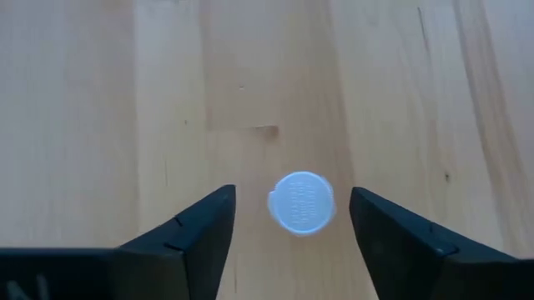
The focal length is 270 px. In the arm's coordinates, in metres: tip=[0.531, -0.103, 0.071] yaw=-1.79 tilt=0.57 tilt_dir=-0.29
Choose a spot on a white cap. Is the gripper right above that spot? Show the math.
White cap: at (301, 197)
Spot straight below the gripper: (292, 200)
Offset right in the image ~ 0.004 m
Offset up in the image ~ 0.001 m
Image right, in the arm's axes = (cos(yaw), sin(yaw)) = (cos(-1.79), sin(-1.79)) = (-0.217, -0.976)
Image up, in the arm's axes = (-sin(yaw), cos(yaw)) = (0.976, -0.217)
Move = offset right * image right + offset up * image up = 0.004 * (-0.217, -0.976) + 0.001 * (0.976, -0.217) = (0.000, -0.004) m
Goal = tip + move = (0.531, -0.103) + (0.000, -0.004) = (0.531, -0.107) m
Distance to move = sqrt(0.000**2 + (-0.004)**2) = 0.004 m
Lined up (within 0.02 m)? 0.004 < 0.02, so yes
